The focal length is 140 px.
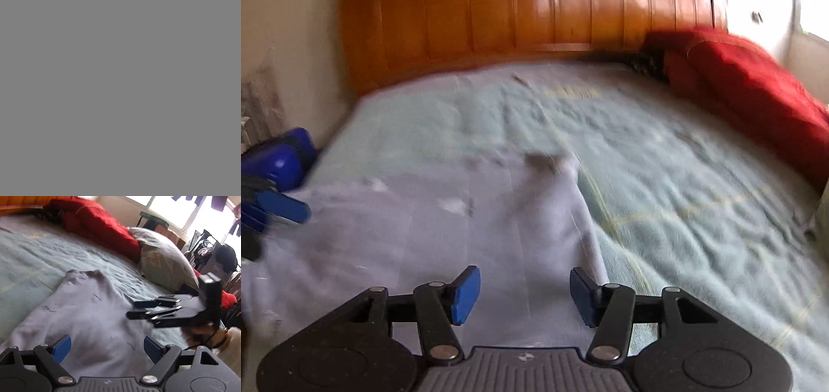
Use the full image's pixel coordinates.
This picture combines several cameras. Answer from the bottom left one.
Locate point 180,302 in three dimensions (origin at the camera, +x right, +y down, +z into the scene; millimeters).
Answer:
(135, 16, 303)

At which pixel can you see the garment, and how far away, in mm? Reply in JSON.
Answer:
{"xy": [88, 320], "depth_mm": 217}

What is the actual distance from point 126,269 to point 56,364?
1.908ft

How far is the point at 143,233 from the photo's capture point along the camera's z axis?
0.95m

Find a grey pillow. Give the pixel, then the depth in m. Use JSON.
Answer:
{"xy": [163, 258], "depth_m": 0.724}

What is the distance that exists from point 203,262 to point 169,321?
1.90m

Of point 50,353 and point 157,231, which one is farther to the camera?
point 157,231

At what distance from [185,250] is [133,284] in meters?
1.93

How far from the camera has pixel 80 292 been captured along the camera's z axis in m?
0.27

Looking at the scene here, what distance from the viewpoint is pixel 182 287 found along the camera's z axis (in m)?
0.70

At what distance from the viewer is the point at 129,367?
0.618 feet

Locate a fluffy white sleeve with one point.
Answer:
(239, 353)

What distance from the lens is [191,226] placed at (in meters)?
2.17

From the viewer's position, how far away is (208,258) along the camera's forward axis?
1.64 m

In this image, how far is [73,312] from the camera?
213 mm

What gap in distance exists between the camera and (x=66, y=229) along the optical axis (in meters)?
0.72

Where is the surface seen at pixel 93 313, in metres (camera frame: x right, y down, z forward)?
(-0.046, 0.034, 0.239)

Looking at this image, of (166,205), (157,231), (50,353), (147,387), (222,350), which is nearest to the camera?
(147,387)

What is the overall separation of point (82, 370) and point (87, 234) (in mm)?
748

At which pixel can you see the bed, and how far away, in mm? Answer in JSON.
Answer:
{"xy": [3, 260], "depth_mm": 245}

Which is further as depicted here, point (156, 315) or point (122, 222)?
point (122, 222)
